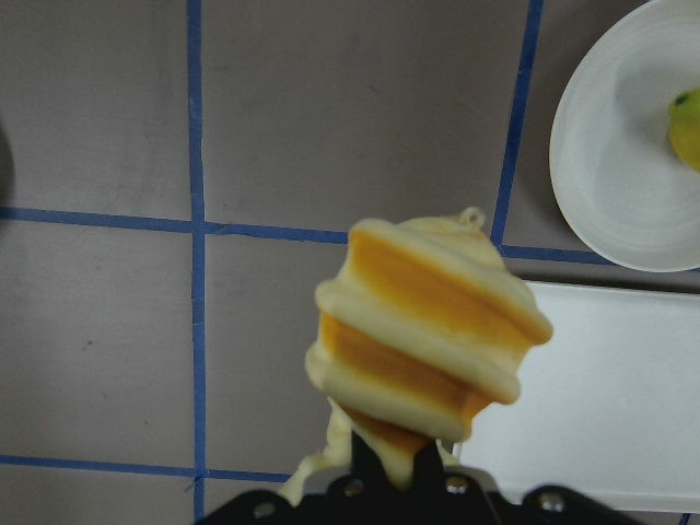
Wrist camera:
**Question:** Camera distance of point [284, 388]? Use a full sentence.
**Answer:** The distance between the lens and point [284, 388] is 0.452m.

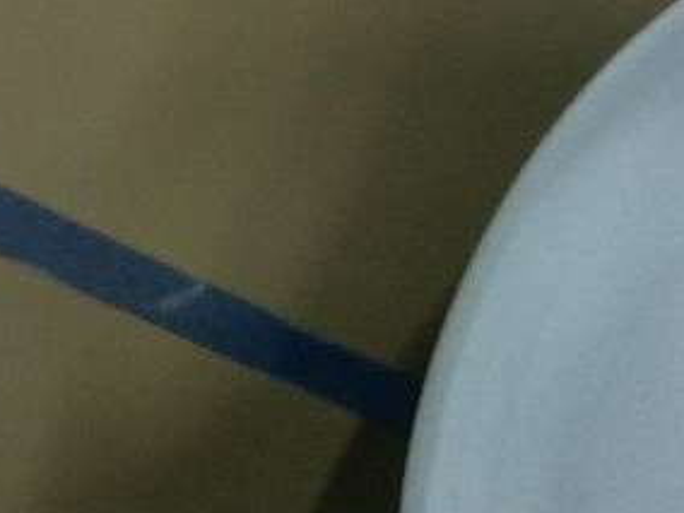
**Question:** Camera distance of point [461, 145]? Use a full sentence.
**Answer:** The distance between the lens and point [461, 145] is 0.208m.

